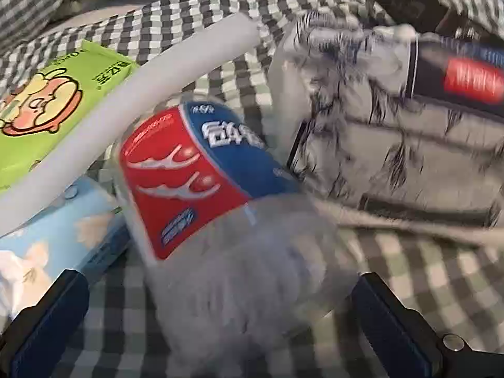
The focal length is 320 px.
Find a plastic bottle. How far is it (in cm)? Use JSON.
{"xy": [211, 202], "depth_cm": 8.6}
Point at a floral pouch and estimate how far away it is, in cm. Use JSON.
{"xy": [425, 145], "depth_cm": 7.3}
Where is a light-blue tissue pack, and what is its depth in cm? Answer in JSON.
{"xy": [60, 243], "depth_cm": 12.6}
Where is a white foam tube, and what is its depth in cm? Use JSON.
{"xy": [107, 124], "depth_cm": 11.2}
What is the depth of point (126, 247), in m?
0.14
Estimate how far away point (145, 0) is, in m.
0.33
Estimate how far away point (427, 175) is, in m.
0.08
